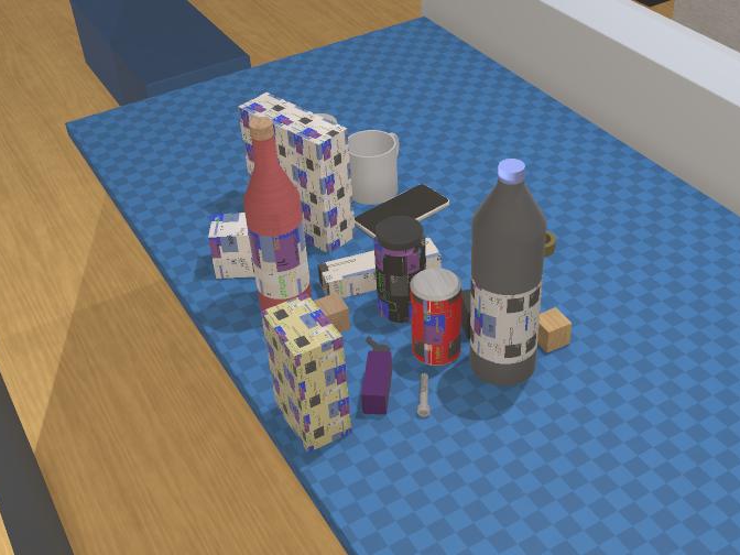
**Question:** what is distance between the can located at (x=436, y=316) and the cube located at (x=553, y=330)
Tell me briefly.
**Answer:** 0.17 m

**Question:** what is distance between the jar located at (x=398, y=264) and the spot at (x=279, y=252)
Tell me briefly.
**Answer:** 0.16 m

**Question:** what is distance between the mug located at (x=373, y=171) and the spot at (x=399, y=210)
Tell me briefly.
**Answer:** 0.08 m

